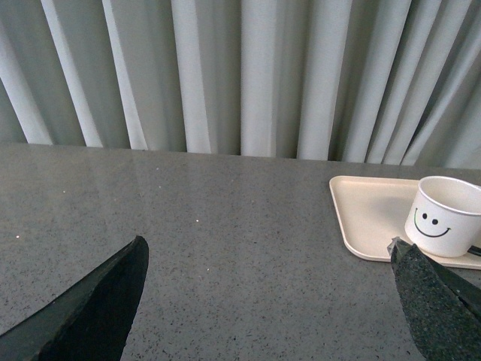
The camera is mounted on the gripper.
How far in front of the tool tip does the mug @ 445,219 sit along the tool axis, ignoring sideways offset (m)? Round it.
Around 0.23 m
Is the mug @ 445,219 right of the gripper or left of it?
Right
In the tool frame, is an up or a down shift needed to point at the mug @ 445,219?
Down
